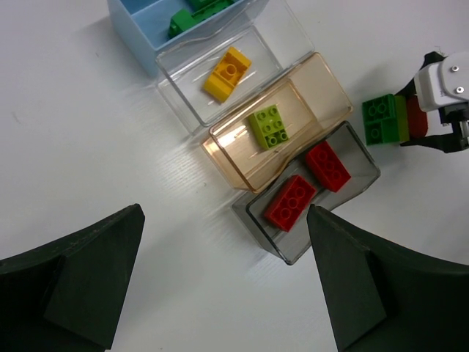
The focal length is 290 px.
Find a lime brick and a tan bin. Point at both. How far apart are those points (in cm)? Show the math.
Lime brick: at (270, 127), depth ≈ 34.1 cm
Tan bin: at (322, 92), depth ≈ 35.0 cm
Offset in the image plane ≈ 8.0 cm
Depth offset = 35.0 − 34.1 = 0.9 cm
Straight-line distance = √(offset in the image plane² + depth offset²) = √(8.0² + 0.9²) = 8.1 cm
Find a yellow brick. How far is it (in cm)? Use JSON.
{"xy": [226, 71], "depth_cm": 32.6}
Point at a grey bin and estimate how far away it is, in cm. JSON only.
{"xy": [359, 158], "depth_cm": 34.5}
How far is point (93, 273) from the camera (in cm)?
9.9
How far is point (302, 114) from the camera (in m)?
0.38
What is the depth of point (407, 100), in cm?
39.1
